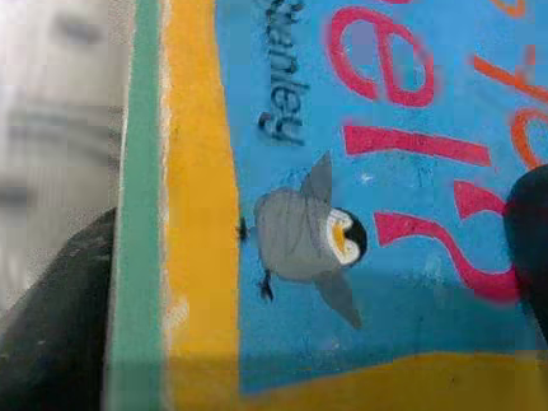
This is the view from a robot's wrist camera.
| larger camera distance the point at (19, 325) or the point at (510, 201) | The point at (510, 201). |
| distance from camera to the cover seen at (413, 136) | 3.6 inches. |
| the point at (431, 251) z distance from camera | 3.4 inches. |
